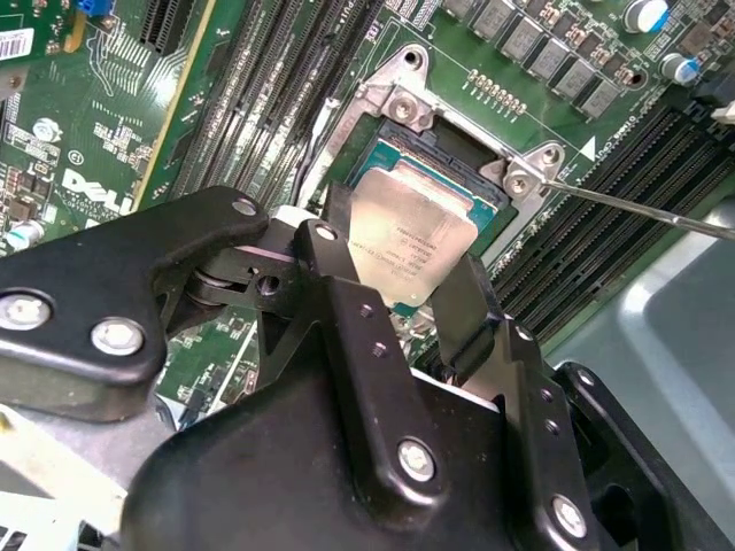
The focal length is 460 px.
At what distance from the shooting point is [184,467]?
0.052 metres

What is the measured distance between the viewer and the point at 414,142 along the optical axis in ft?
0.484

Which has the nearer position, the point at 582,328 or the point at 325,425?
the point at 325,425

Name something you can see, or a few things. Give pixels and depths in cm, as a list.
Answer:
- square black-framed socket (443, 164): 15.1 cm
- thin steel lever (641, 209): 11.4 cm

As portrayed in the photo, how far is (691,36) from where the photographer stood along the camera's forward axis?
13.0 cm

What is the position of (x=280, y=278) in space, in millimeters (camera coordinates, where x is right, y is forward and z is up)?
(-19, 104, -1)

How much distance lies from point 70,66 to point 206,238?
9.9 cm

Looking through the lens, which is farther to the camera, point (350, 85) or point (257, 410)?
point (350, 85)

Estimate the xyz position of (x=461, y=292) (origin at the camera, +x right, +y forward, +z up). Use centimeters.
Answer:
(3.0, 14.4, -0.6)

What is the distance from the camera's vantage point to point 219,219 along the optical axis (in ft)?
0.317

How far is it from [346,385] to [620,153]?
5.09 inches

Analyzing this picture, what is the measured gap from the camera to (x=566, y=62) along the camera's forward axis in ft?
0.437

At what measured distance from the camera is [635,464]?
0.304ft

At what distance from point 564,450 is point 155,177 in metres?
0.124

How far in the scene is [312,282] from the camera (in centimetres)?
9.5

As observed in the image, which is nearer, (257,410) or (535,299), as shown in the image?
(257,410)

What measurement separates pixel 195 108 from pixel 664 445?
0.577 feet

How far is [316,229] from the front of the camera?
111 millimetres
